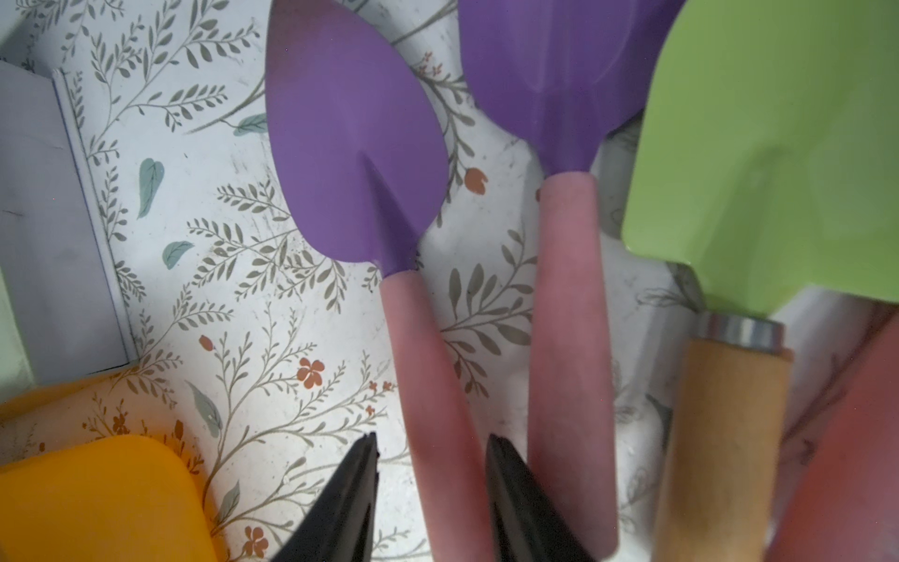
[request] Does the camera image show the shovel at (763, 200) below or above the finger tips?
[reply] above
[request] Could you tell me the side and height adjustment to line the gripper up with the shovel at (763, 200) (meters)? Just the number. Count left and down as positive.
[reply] -0.091, -0.066
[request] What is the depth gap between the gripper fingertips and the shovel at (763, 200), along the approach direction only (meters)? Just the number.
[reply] 0.026
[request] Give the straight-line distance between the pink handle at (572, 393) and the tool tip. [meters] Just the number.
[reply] 0.043
